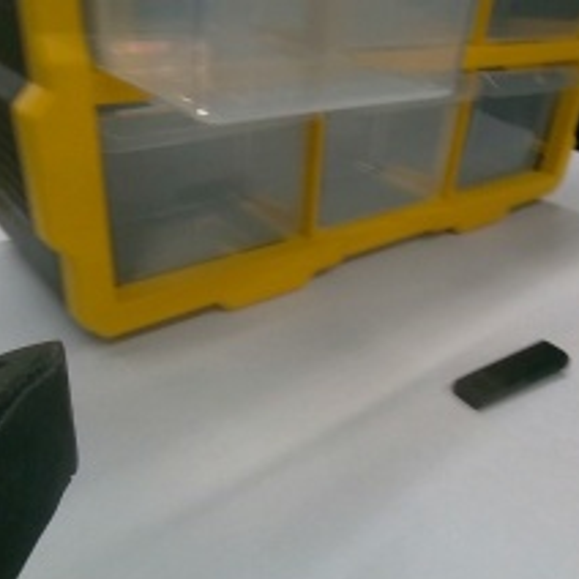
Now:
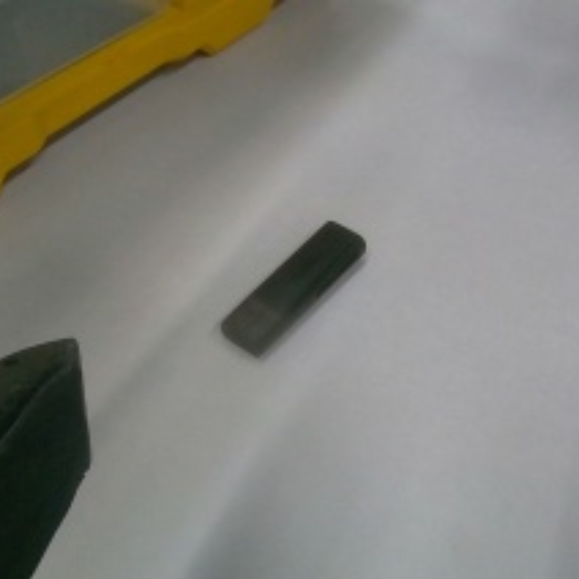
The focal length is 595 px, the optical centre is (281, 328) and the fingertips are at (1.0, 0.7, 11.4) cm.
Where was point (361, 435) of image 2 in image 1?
[552, 477]
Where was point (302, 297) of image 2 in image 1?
[517, 379]
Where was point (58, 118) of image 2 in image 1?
[354, 247]
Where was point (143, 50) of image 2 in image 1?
[415, 218]
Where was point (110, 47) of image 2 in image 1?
[396, 212]
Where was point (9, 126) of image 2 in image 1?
[326, 244]
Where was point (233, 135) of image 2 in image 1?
[469, 282]
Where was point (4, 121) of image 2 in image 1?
[324, 240]
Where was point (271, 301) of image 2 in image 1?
[493, 376]
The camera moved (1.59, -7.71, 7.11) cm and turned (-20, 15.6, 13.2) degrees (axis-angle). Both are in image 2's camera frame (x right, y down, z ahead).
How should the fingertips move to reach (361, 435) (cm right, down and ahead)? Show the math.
Match in image 1: (552, 477)
Lens distortion: small
Corrected for the turn = (552, 477) rotated by (20, -15.6, -13.2) degrees = (373, 221)
Shift in y = 221 - 435 = -214 px
Pixels from centre = 221 - 328 = -107 px
Depth = (focal length * move down - pixels from centre * move ahead) / shift = (595 * (-7.71) - (-107) * 7.11) / (-214) = (-4587.45 - (-760.77)) / (-214) = -3826.68 / (-214) = 17.9 cm
Right of the camera = (x - centre x) * depth / focal length = (361 - 281) * 17.9 / 595 = 2.4 cm
Down from the camera = (y - centre y) * depth / focal length = (435 - 328) * 17.9 / 595 = 3.2 cm
From the fingertips = (right, down, depth) - fingertips = (2.4, 3.2, 17.9) - (1.0, 0.7, 11.4) = (1.4, 2.5, 6.5) cm
Would closing now pinch that exact spot? no
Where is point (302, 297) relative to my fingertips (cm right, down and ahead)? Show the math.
Match in image 1: (517, 379)
Lens distortion: small
Corrected for the turn = (517, 379) rotated by (20, -15.6, -13.2) degrees = (331, 135)
Shift in y = 135 - 297 = -162 px
Pixels from centre = 135 - 328 = -193 px
Depth = (focal length * move down - pixels from centre * move ahead) / shift = (595 * (-7.71) - (-193) * 7.11) / (-162) = (-4587.45 - (-1372.23)) / (-162) = -3215.22 / (-162) = 19.8 cm
Right of the camera = (x - centre x) * depth / focal length = (302 - 281) * 19.8 / 595 = 0.7 cm
Down from the camera = (y - centre y) * depth / focal length = (297 - 328) * 19.8 / 595 = -1.0 cm
From the fingertips = (right, down, depth) - fingertips = (0.7, -1.0, 19.8) - (1.0, 0.7, 11.4) = (-0.3, -1.7, 8.4) cm
Would closing now pinch that exact spot? no
